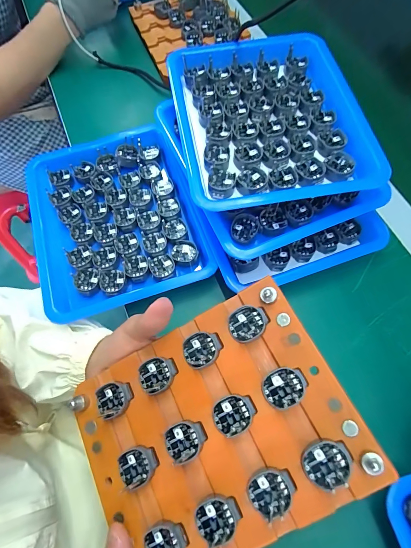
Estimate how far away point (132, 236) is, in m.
0.33
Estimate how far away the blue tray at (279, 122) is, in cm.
31.0
